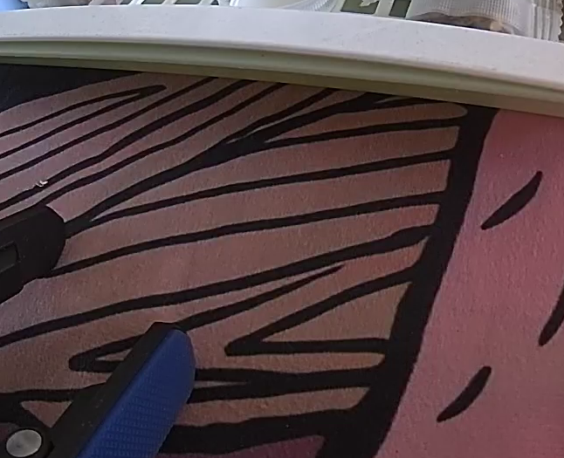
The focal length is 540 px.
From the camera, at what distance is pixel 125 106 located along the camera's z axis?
0.172 m

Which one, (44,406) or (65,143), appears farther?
(65,143)

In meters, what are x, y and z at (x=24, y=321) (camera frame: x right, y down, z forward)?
(-0.074, 0.027, 0.137)

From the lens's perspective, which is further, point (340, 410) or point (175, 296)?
point (175, 296)

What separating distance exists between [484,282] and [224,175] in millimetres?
74

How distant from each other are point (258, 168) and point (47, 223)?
2.43 inches

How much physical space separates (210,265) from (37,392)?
59mm

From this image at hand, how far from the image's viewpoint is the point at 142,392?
0.094 metres

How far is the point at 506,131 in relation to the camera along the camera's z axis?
13.7cm

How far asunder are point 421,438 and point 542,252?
0.173 ft

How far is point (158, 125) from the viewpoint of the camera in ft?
0.541

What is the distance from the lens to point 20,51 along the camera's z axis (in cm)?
15.3

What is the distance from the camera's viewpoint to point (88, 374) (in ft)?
0.413

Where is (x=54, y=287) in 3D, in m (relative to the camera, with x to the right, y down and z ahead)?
(-0.065, 0.017, 0.141)

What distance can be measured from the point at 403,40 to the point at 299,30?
25mm

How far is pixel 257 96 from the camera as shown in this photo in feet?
0.534

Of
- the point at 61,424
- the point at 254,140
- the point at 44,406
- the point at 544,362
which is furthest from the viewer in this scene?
the point at 254,140

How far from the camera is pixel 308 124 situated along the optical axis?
0.151 metres

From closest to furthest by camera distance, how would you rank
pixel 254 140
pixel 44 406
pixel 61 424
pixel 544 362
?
pixel 61 424
pixel 544 362
pixel 44 406
pixel 254 140

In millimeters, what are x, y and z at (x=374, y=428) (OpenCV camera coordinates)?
(17, 42, 106)

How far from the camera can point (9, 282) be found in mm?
124

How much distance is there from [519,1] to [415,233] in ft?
0.218

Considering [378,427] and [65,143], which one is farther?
[65,143]
